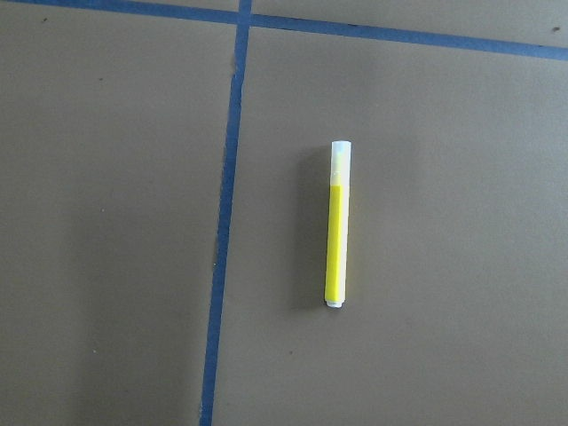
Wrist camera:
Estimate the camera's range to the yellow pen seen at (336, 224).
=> 13.0 in
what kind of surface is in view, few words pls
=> flat, plain grey-brown surface
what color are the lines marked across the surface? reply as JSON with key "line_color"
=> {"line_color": "blue"}
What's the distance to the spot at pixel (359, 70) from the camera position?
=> 13.4 in
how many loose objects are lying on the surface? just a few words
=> just one
